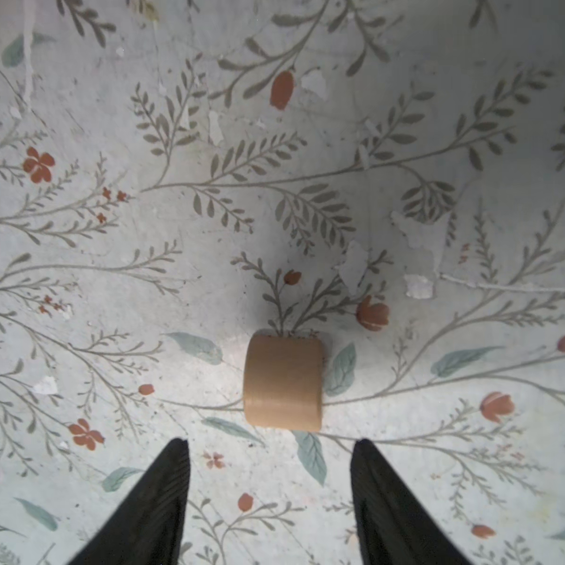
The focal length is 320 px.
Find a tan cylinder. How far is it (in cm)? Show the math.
Pixel: (283, 382)
Edge pixels: (243, 380), (322, 385)
Apparent size = sqrt((322 - 243)**2 + (385 - 380)**2) = 79 px
Real size ~ 3.0 cm
Distance = focal length * real size / apparent size = 320 * 3.0 / 79 = 12.2 cm
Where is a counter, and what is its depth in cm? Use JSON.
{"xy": [31, 293], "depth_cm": 14.6}
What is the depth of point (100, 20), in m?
0.11
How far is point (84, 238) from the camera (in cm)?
13.4
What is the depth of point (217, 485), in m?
0.15
